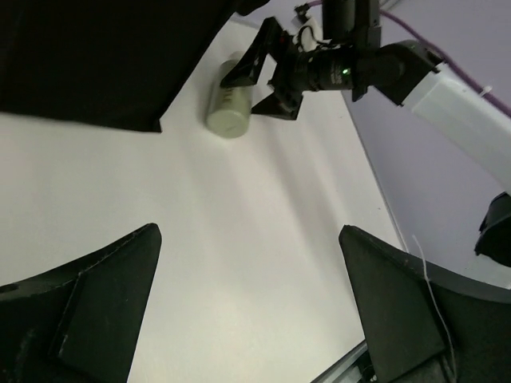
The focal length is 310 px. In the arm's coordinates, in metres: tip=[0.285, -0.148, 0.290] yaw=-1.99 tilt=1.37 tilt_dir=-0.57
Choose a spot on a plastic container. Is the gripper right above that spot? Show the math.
Plastic container: at (227, 112)
Spot straight below the gripper: (110, 296)
Error right in the picture ~ 0.104 m
Error up in the picture ~ 0.276 m
Picture right, in the arm's axes = (cos(yaw), sin(yaw)) = (cos(-1.99), sin(-1.99)) = (-0.407, -0.913)
Picture up, in the arm's axes = (-sin(yaw), cos(yaw)) = (0.913, -0.407)
Move = error right * picture right + error up * picture up = 0.104 * (-0.407, -0.913) + 0.276 * (0.913, -0.407) = (0.210, -0.207) m
Goal = tip + move = (0.285, -0.148) + (0.210, -0.207) = (0.495, -0.355) m
Length of the move = sqrt(0.210**2 + (-0.207)**2) = 0.295 m
Lined up (within 0.02 m)? 0.295 >= 0.02, so no
